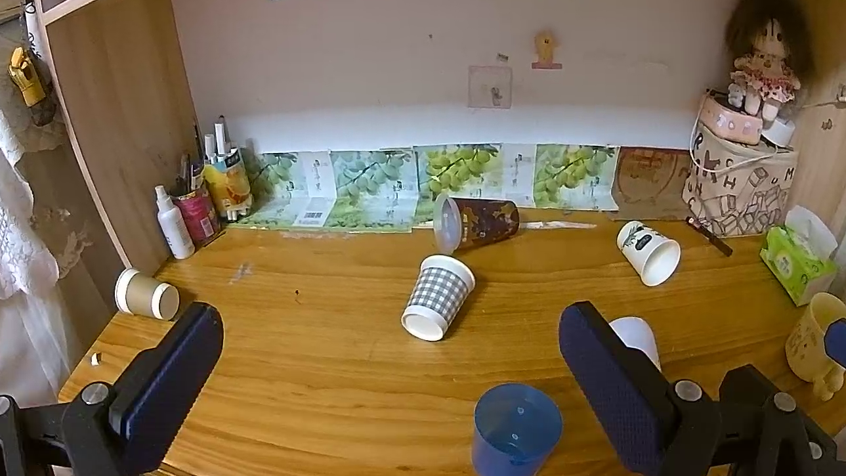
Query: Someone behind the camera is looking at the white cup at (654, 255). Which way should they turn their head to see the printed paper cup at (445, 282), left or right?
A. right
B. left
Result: B
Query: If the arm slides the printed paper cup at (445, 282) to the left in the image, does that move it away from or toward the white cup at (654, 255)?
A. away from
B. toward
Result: A
